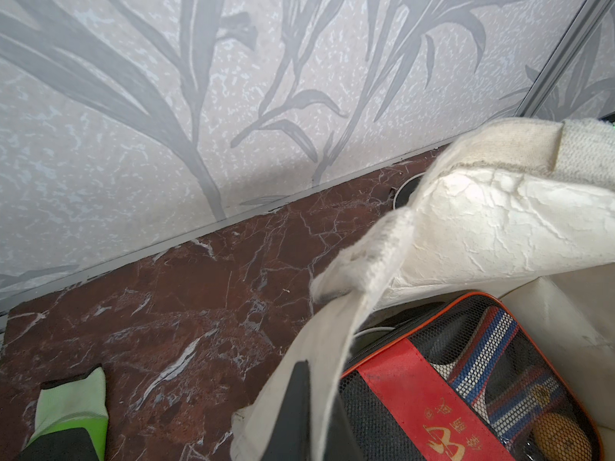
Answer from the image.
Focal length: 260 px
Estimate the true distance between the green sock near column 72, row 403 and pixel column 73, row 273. 209 mm
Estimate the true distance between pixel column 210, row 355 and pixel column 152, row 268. 179 mm
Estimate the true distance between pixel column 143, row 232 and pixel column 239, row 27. 342 mm
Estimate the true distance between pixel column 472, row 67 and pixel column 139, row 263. 721 mm
